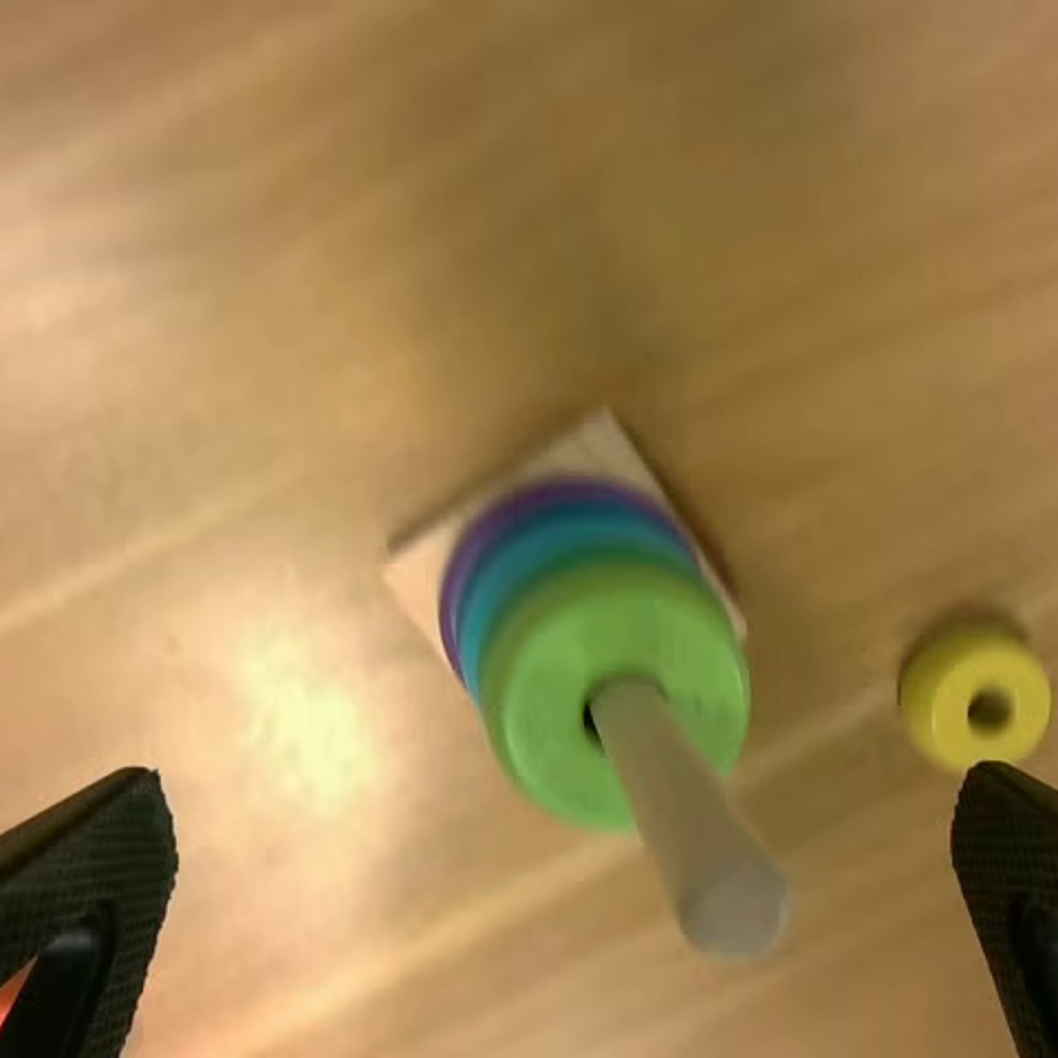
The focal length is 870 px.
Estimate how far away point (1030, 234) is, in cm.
28.5
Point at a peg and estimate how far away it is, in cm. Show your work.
Pixel: (686, 827)
Opposite edges: (643, 838), (727, 800)
Size in pixels = √((727 - 643)² + (838 - 800)²) = 92 px
True size ≈ 1.3 cm
Depth = focal length · true size / size in pixels = 870 · 1.3 / 92 = 12.3 cm
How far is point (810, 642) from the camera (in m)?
0.296
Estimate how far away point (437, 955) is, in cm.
29.7
